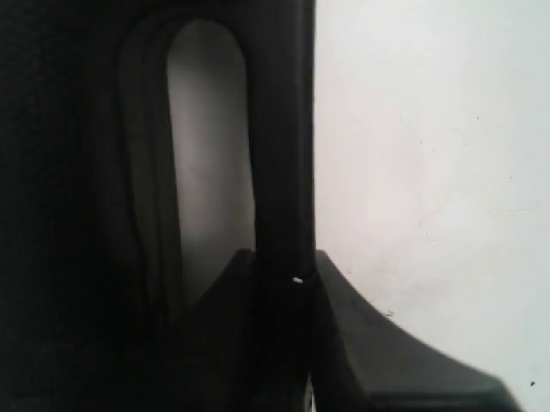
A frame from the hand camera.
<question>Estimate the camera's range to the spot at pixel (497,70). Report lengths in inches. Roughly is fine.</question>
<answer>I'd estimate 6 in.</answer>
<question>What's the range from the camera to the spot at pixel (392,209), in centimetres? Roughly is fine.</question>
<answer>The camera is 16 cm from the spot at pixel (392,209).</answer>
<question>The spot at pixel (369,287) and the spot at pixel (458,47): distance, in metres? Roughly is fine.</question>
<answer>The distance is about 0.09 m.</answer>
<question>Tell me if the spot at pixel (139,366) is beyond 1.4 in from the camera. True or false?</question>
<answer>True</answer>
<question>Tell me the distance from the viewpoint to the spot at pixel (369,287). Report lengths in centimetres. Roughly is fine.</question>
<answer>The spot at pixel (369,287) sits about 17 cm away.</answer>
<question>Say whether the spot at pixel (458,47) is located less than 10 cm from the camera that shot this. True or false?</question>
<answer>False</answer>
